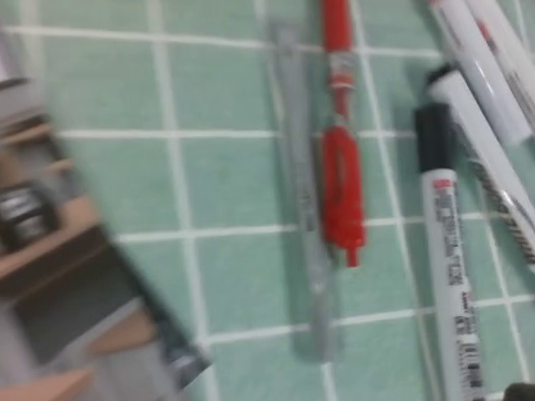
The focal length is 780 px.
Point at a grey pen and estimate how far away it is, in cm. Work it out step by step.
Location: (297, 145)
Endpoints: (284, 25), (325, 359)
Apparent size = sqrt((325 - 284)**2 + (359 - 25)**2) = 337 px
True size ~ 14.2 cm
Depth = focal length * true size / apparent size = 780 * 14.2 / 337 = 32.9 cm
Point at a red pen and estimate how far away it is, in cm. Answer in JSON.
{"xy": [344, 225], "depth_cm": 30.7}
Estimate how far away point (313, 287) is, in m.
0.30
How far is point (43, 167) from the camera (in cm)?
27.1
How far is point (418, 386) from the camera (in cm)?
31.1
